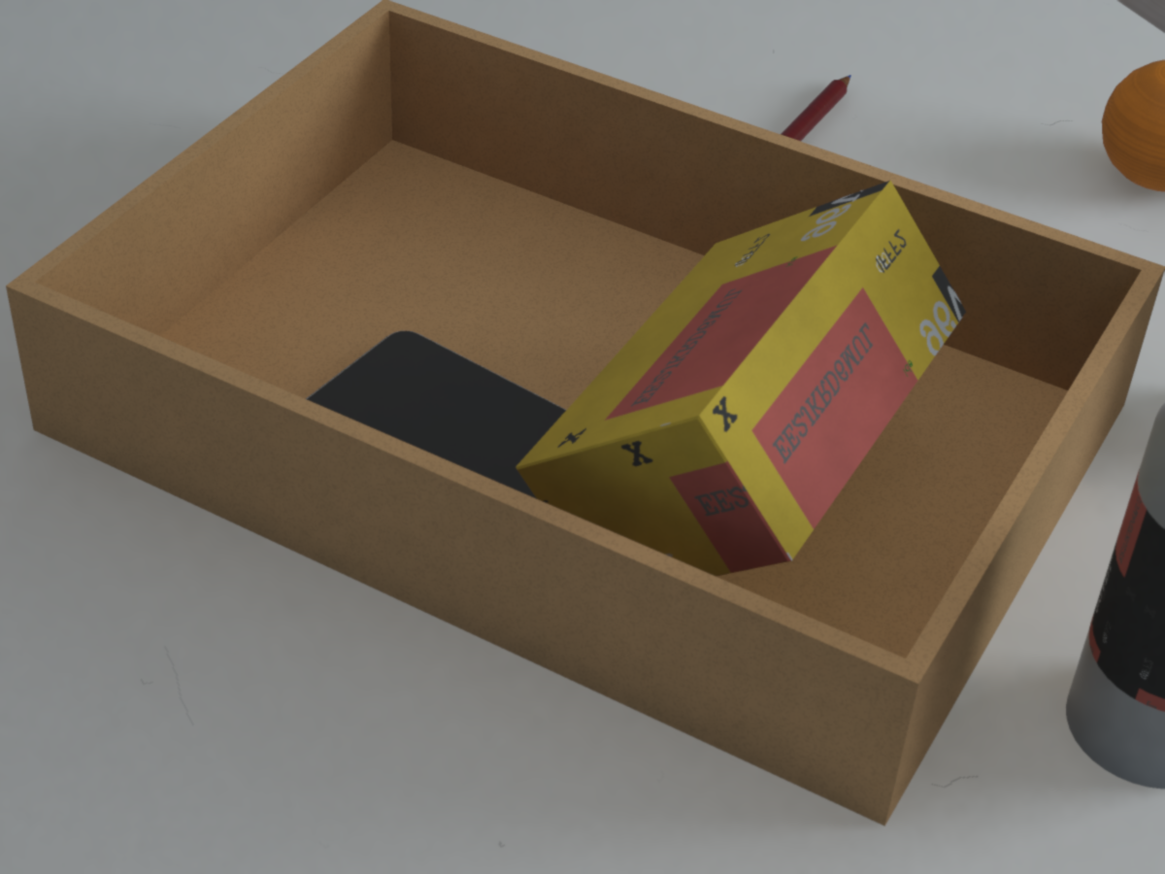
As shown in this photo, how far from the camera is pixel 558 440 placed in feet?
2.410

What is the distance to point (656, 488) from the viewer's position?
70.3 centimetres

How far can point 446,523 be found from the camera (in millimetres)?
715

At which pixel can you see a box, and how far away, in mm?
(754, 387), 695 mm

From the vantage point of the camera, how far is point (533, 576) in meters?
0.707

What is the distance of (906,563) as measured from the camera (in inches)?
30.66

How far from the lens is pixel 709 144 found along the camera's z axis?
0.881m

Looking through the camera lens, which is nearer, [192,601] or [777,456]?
[777,456]

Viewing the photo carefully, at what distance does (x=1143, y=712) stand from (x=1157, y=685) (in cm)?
1.5

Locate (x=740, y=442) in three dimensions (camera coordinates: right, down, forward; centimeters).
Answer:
(5.4, 0.2, 68.4)

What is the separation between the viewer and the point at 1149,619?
2.166 feet

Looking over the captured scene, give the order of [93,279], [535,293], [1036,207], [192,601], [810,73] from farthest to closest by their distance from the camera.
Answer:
[810,73] > [1036,207] > [535,293] > [93,279] > [192,601]

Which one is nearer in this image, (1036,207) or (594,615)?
(594,615)

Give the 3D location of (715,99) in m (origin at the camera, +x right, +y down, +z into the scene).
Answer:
(0.069, -0.173, 1.024)

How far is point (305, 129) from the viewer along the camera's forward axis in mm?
905

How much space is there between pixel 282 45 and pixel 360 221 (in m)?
0.166

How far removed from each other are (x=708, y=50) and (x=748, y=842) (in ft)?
1.677

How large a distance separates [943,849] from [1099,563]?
0.161m
